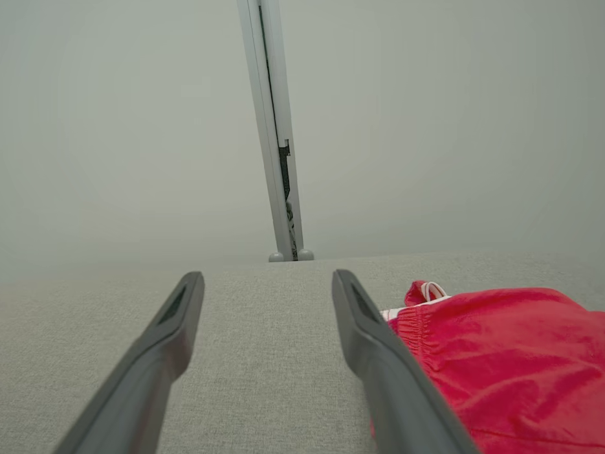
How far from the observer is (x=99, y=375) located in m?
0.277

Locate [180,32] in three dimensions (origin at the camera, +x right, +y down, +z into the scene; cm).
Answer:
(-23.4, -37.3, 60.9)

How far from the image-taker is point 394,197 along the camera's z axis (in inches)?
28.61

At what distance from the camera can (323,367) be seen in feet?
0.900

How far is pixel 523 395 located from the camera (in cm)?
18.3

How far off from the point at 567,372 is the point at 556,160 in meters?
0.630

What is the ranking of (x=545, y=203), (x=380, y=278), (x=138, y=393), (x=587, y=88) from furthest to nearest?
(x=545, y=203), (x=587, y=88), (x=380, y=278), (x=138, y=393)

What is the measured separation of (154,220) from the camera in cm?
75.3

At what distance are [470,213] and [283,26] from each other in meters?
0.536

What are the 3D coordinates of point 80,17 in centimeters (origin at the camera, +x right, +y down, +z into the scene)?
(-43.5, -41.4, 59.4)

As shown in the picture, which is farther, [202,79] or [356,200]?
[356,200]

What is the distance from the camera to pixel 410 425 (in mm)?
60

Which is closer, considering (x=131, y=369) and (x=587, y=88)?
(x=131, y=369)

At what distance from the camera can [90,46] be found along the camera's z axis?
2.014 ft

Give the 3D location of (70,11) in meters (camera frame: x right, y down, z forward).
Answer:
(-0.455, -0.427, 0.590)

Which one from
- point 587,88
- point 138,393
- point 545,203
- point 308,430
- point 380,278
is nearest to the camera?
point 138,393

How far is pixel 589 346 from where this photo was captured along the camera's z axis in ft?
0.722

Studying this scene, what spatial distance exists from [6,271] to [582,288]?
1263 mm

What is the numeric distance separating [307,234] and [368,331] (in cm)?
69.2

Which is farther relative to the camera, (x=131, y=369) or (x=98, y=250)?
(x=98, y=250)

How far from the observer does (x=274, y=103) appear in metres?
0.664

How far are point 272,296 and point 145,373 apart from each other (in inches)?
12.69

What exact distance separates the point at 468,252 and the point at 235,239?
1.630 feet
